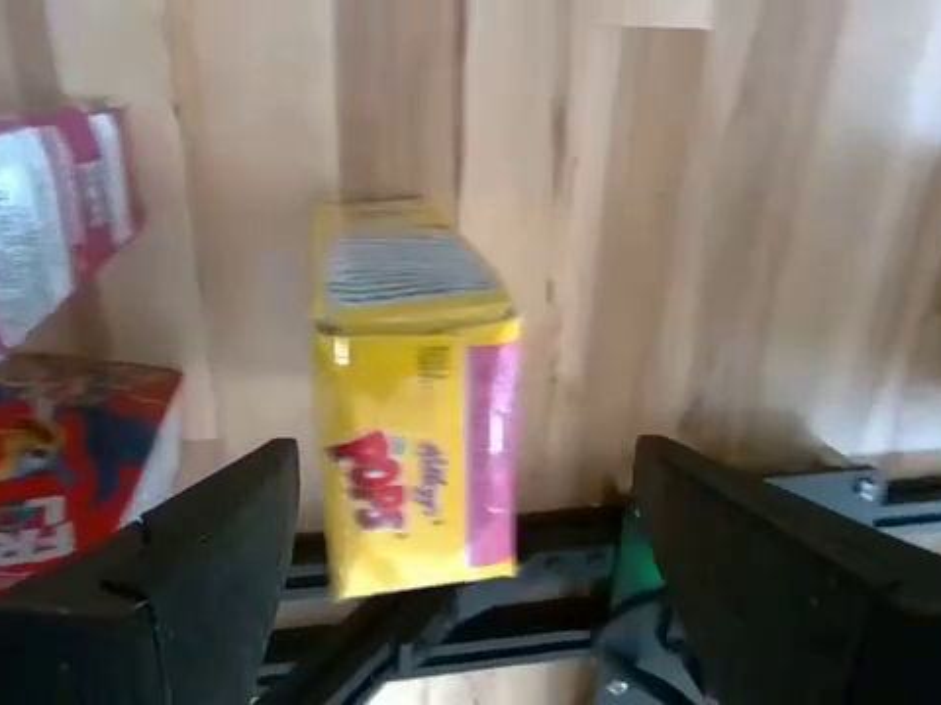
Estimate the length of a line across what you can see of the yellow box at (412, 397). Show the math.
True span ≈ 4.0 cm
Endpoints: (314, 397), (516, 397)
Span in the image = 516 − 314 = 202 px
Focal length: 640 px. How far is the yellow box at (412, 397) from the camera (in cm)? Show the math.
Distance from the camera = focal length × true span ÷ span in the image = 640 × 4.0 ÷ 202 = 12.7 cm
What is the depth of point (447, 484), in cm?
13.3
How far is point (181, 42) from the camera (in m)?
0.200
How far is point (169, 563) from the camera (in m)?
0.063
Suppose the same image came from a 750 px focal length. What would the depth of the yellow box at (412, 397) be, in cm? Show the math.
Distance from the camera = focal length × true span ÷ span in the image = 750 × 4.0 ÷ 202 = 14.9 cm
